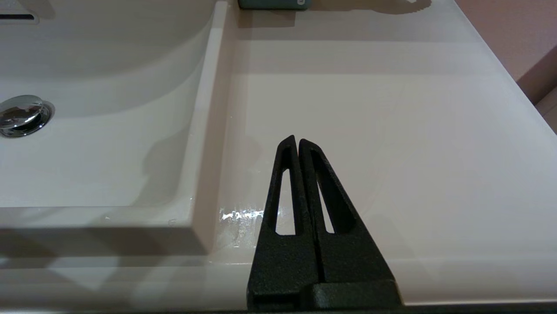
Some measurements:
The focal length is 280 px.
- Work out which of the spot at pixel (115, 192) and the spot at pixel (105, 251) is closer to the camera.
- The spot at pixel (105, 251)
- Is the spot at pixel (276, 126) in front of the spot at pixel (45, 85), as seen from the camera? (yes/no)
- Yes
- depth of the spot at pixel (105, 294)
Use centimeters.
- 21.5 centimetres
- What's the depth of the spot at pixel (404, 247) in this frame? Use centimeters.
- 23.4 centimetres
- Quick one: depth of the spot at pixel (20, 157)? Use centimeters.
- 35.5 centimetres
